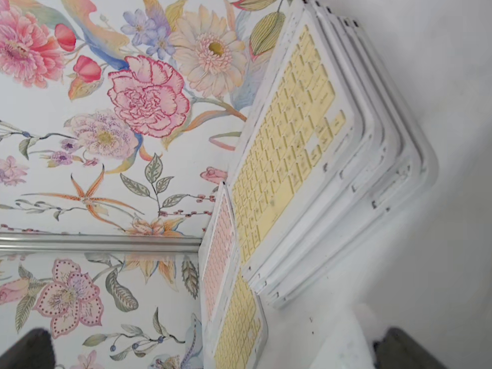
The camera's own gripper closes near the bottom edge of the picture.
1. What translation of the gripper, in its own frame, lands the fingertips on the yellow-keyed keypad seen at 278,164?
2.3 inches to the right, 2.1 inches down and 8.3 inches forward
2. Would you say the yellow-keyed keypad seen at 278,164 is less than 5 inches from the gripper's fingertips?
Nope
